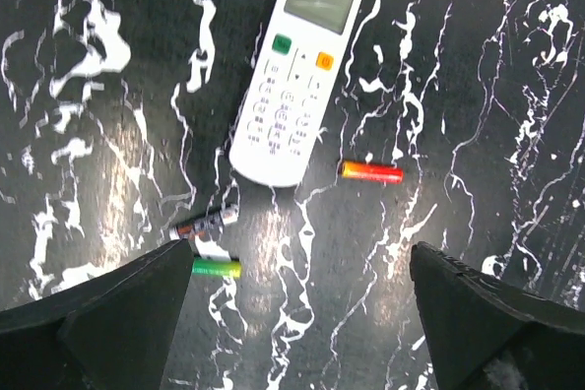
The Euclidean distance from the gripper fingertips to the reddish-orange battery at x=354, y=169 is 11 centimeters.
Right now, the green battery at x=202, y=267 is 11 centimeters from the gripper tips.
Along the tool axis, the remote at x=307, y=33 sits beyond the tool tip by 13 centimeters.
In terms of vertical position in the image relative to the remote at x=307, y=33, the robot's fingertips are further down.
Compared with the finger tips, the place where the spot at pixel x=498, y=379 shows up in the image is lower.
